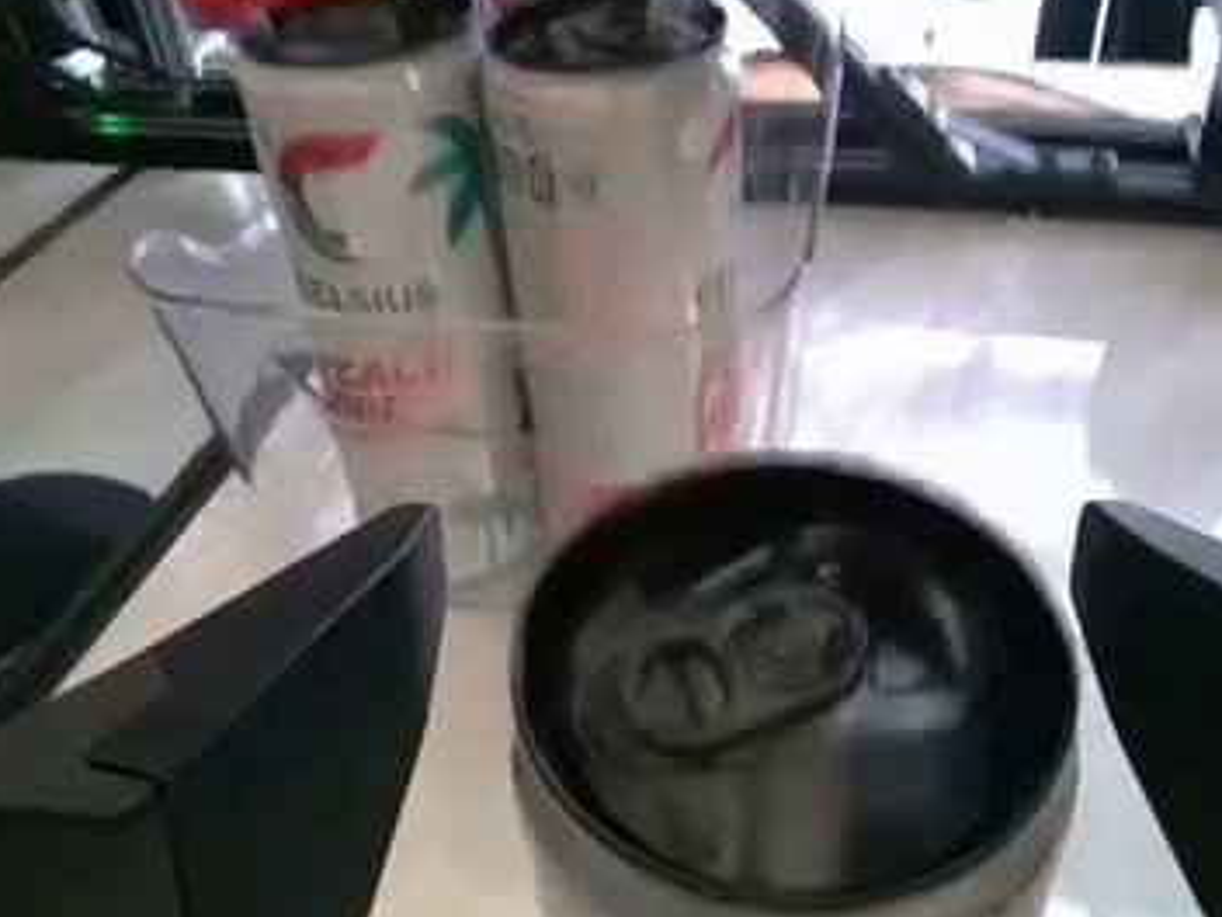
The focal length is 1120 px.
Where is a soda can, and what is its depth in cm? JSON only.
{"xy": [612, 95], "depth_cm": 22.2}
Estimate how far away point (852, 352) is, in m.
0.416
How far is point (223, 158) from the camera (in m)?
0.573
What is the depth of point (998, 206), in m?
0.487
